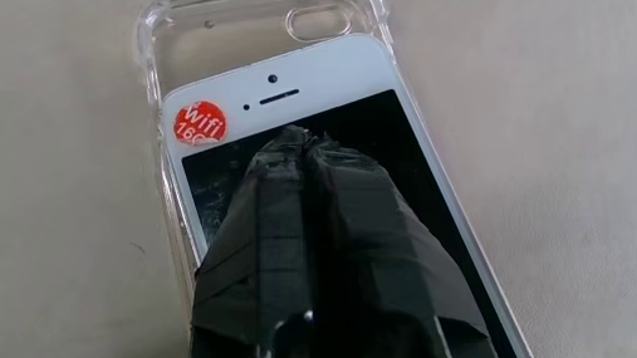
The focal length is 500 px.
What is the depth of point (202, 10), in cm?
11.9
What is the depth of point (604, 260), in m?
0.112
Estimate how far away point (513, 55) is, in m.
0.124
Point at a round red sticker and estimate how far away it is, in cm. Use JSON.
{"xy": [200, 124], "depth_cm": 10.8}
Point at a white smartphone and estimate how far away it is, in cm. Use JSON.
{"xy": [328, 78], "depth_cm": 11.2}
